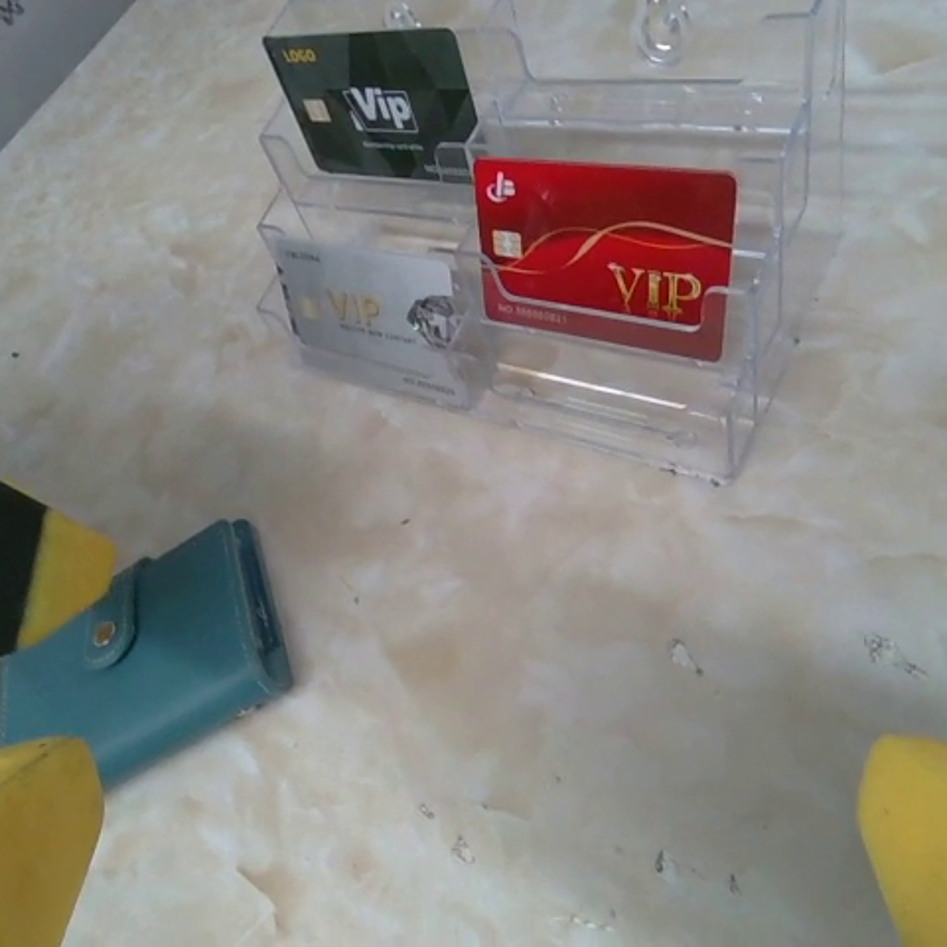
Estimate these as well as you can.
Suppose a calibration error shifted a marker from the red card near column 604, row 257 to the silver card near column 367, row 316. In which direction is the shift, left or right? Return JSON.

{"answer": "left"}

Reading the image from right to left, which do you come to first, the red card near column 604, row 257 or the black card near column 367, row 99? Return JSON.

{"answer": "the red card"}

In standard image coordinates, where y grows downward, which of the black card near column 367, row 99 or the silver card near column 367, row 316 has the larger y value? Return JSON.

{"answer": "the silver card"}

